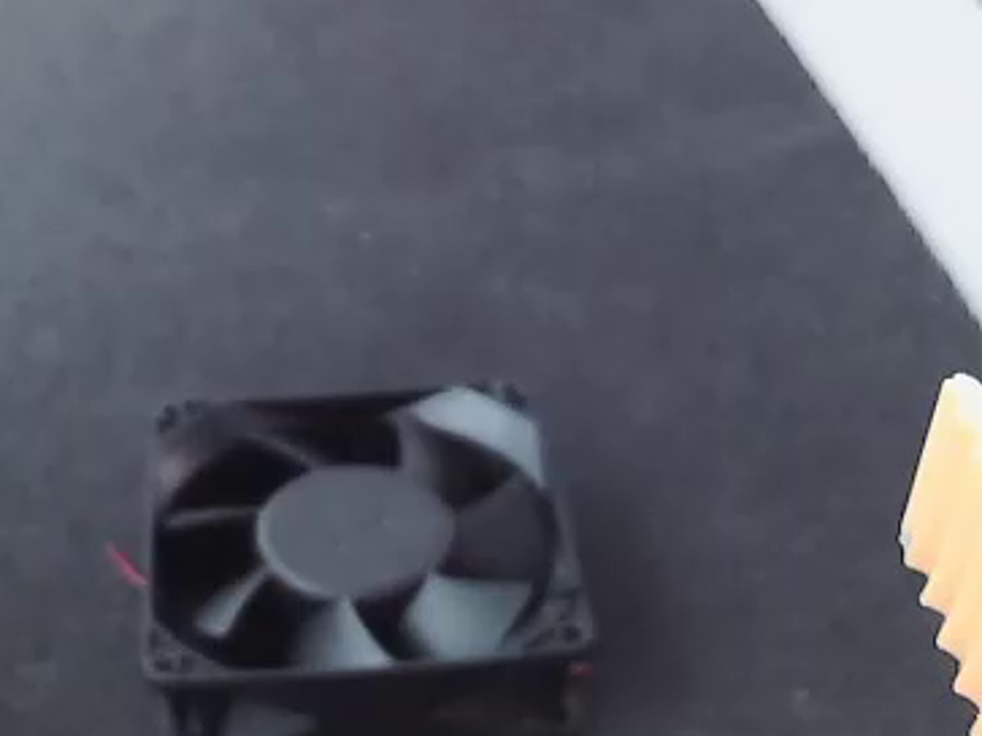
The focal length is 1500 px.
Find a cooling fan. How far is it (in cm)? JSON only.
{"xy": [366, 588], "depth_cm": 30.8}
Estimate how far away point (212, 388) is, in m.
0.417
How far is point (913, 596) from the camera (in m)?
0.335
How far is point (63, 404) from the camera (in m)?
0.411
